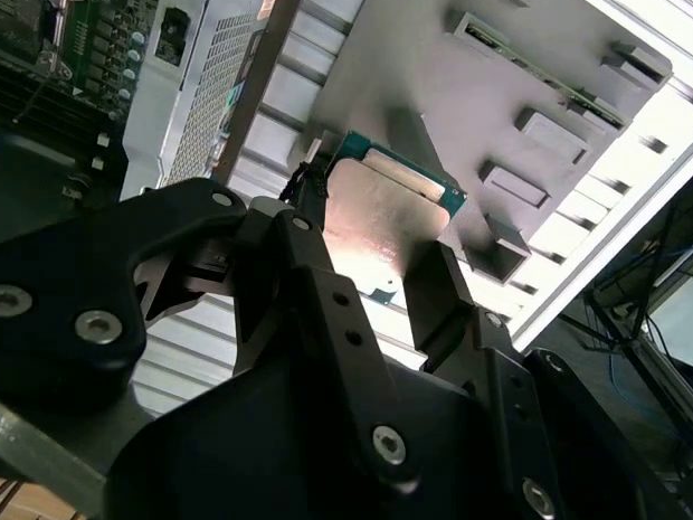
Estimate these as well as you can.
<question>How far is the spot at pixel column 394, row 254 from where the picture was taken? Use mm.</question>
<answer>160 mm</answer>
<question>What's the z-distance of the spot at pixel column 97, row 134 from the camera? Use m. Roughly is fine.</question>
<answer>0.34 m</answer>
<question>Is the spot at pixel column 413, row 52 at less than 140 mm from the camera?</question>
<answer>No</answer>
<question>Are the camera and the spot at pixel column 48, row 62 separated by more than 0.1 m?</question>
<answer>Yes</answer>
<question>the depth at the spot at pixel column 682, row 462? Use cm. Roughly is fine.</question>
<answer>183 cm</answer>
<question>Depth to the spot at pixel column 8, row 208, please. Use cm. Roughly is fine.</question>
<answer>28 cm</answer>
